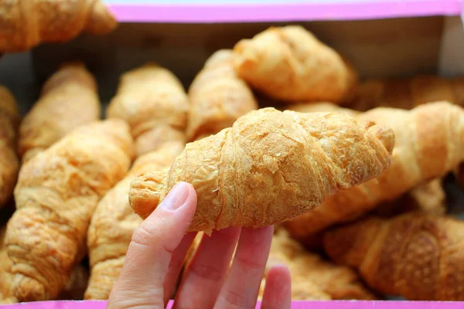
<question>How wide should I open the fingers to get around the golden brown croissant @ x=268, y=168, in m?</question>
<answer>0.052m</answer>
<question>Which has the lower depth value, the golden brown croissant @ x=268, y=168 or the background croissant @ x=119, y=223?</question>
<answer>the golden brown croissant</answer>
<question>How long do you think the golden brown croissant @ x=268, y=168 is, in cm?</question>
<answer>12.6cm</answer>
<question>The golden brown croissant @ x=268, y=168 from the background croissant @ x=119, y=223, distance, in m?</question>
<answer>0.113m</answer>
